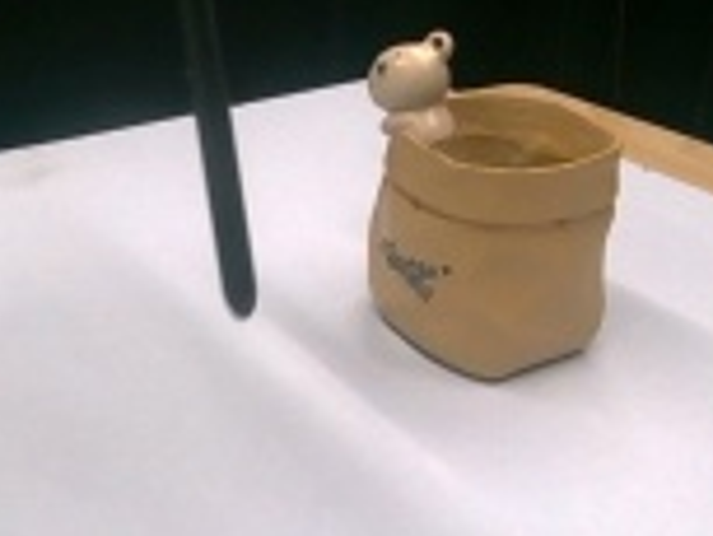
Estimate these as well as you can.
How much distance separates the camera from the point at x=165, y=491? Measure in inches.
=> 11.5 inches
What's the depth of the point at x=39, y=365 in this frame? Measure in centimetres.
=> 34.5 centimetres
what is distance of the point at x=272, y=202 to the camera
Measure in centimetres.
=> 47.7 centimetres
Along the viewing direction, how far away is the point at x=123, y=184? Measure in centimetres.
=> 49.4 centimetres
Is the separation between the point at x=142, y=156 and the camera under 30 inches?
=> yes
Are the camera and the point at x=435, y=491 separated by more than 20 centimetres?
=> yes
